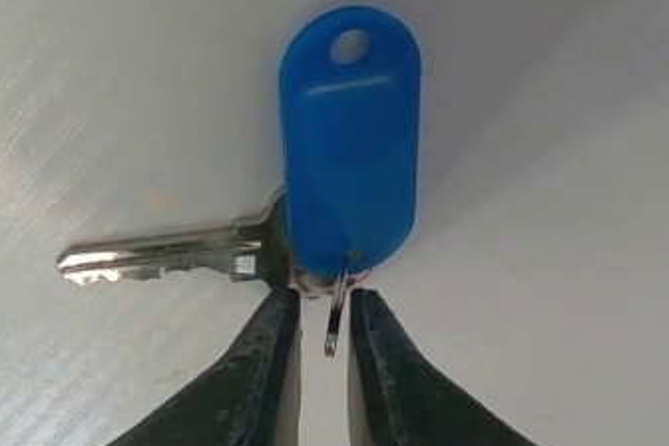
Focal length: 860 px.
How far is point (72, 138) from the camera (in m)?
0.123
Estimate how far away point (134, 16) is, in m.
0.114
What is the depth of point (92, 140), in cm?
12.4
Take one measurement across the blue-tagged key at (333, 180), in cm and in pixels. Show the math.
Real size ≈ 2.2 cm
Edges: (285, 180), (417, 180)
Size in pixels = 417 - 285 = 132 px
